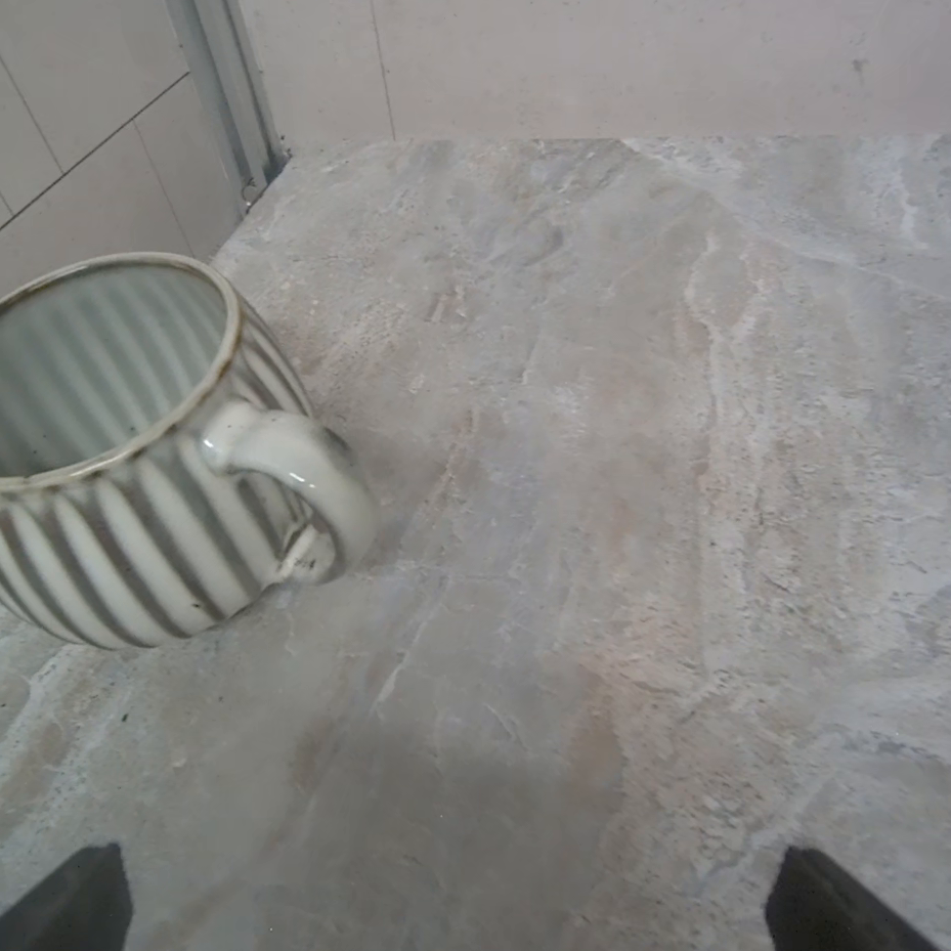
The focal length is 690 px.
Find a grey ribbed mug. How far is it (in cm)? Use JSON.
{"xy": [143, 481], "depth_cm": 15.8}
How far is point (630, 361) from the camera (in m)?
0.263
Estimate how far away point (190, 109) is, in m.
0.414
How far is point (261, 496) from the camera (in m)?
0.182
